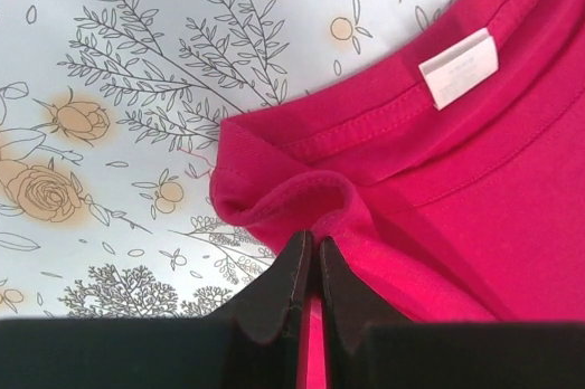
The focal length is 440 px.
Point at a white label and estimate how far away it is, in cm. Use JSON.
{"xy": [451, 74], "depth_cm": 15.4}
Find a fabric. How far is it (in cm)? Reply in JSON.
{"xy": [525, 202], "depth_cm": 20.6}
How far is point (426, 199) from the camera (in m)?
0.199
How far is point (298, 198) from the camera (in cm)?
17.4
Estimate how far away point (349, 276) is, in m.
0.102
